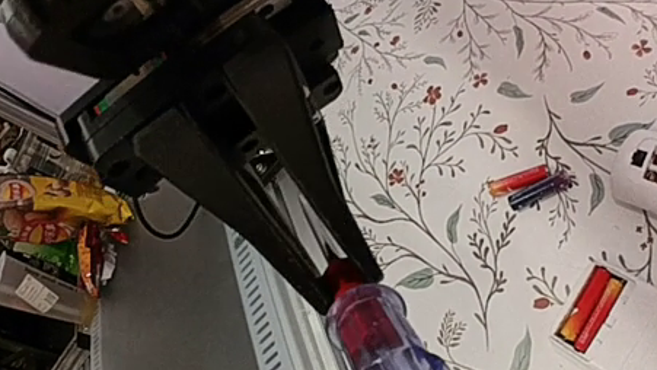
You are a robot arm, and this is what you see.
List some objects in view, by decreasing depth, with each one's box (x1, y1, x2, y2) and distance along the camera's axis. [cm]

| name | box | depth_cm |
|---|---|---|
| orange battery | [487, 165, 551, 197] | 30.2 |
| orange battery | [558, 267, 612, 344] | 24.2 |
| orange battery | [574, 278, 625, 354] | 23.1 |

